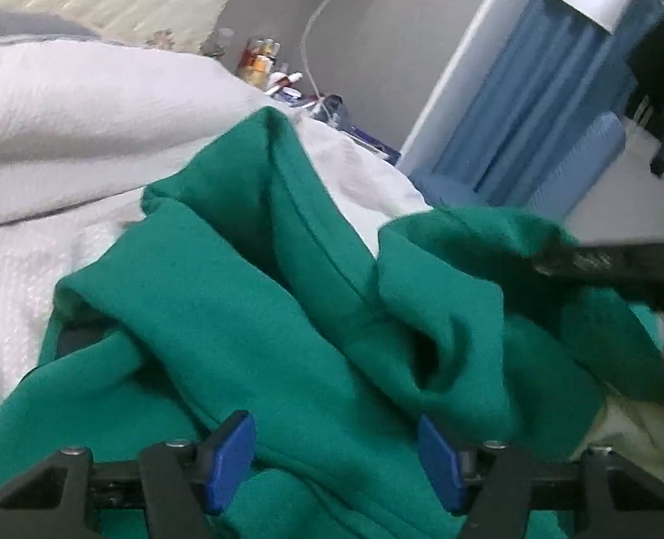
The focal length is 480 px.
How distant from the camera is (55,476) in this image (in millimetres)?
78

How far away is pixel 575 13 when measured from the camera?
1.534m

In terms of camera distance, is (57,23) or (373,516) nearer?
(373,516)

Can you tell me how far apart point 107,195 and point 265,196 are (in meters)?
0.162

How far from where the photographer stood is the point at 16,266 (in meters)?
0.235

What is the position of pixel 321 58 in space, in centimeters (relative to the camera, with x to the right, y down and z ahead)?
(-3.0, -59.5, 124.0)

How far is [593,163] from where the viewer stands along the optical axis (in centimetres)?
122.4

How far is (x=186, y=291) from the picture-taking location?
21.1cm

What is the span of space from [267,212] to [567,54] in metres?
1.866

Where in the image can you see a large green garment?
(314, 319)

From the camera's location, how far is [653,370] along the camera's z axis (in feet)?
0.700

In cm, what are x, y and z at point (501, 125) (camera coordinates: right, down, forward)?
(70.4, -61.3, 183.1)

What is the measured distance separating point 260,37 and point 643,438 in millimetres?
1197

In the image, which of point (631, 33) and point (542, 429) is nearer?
point (542, 429)

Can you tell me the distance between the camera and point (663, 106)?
1.297 meters

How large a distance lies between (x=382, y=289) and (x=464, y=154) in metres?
1.841

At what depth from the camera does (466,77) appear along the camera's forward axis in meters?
1.374

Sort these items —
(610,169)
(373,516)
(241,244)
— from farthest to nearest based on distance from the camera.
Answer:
(610,169) > (241,244) > (373,516)
